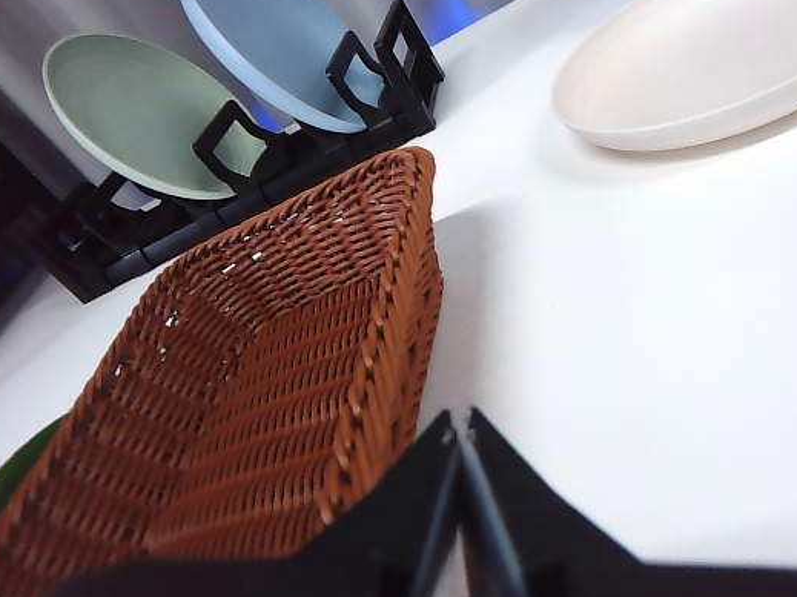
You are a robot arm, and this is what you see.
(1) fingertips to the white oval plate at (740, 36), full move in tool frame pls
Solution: right 16.3 cm, up 6.6 cm and forward 32.8 cm
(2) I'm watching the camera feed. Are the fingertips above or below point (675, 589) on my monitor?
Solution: above
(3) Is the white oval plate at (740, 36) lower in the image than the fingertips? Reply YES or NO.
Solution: NO
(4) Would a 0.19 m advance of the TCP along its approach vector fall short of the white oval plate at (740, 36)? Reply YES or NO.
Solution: YES
